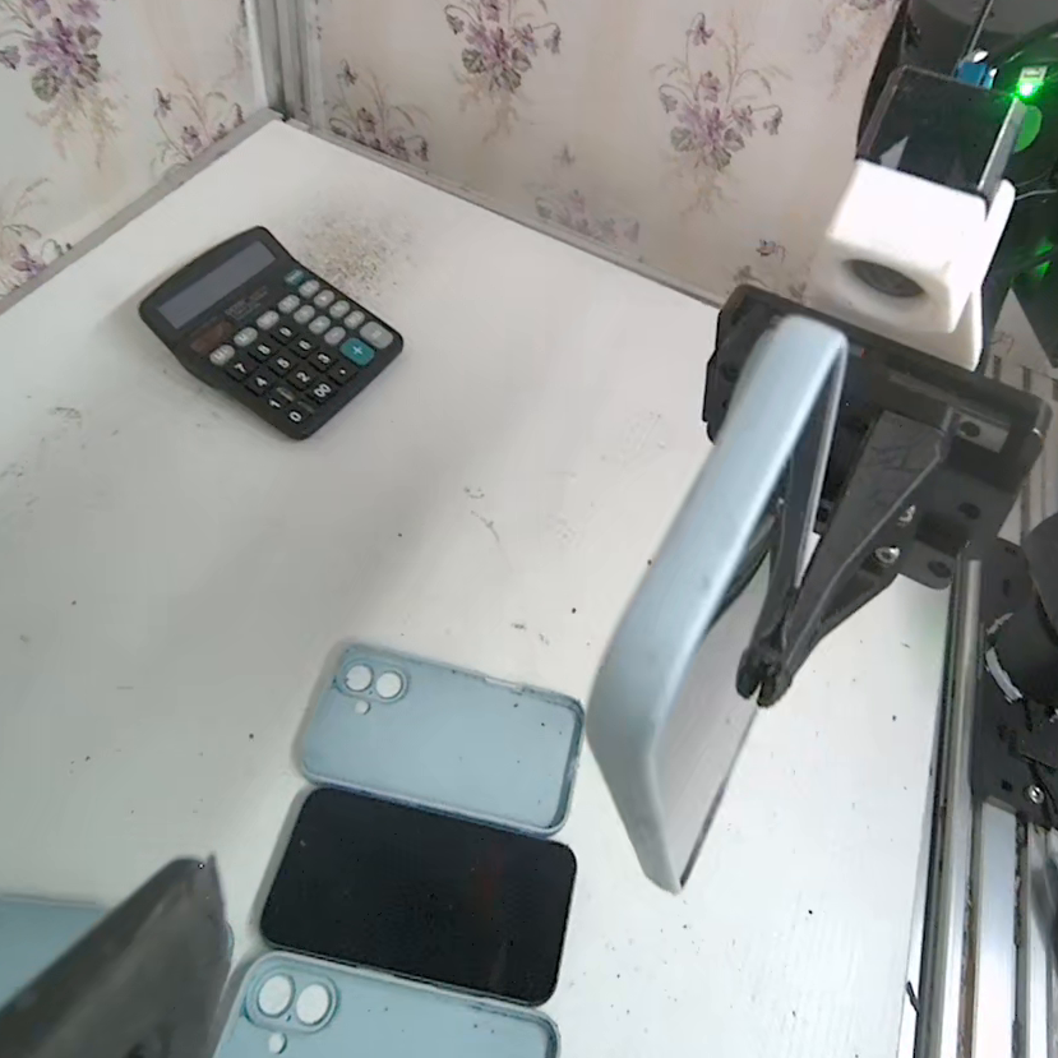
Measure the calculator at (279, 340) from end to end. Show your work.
Physical size ≈ 15.1 cm
Edges: (184, 267), (352, 396)
Apparent size = √((352 − 184)² + (396 − 267)²) = 212 px
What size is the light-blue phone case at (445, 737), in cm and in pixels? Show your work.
Physical size ≈ 15.0 cm
Edges: (314, 707), (574, 768)
Apparent size = √((574 − 314)² + (768 − 707)²) = 267 px
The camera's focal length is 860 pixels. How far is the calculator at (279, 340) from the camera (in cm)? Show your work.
Distance from the camera = focal length × physical size ÷ apparent size = 860 × 15.1 ÷ 212 = 61.3 cm
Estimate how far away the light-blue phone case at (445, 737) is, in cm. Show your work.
Distance from the camera = focal length × physical size ÷ apparent size = 860 × 15.0 ÷ 267 = 48.3 cm
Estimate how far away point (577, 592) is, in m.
0.572
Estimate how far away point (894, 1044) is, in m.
0.444
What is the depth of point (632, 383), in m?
0.704
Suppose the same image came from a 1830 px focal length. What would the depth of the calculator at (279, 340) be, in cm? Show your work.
Distance from the camera = focal length × physical size ÷ apparent size = 1830 × 15.1 ÷ 212 = 130.3 cm
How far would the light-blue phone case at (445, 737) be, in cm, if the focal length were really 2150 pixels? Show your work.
Distance from the camera = focal length × physical size ÷ apparent size = 2150 × 15.0 ÷ 267 = 120.8 cm
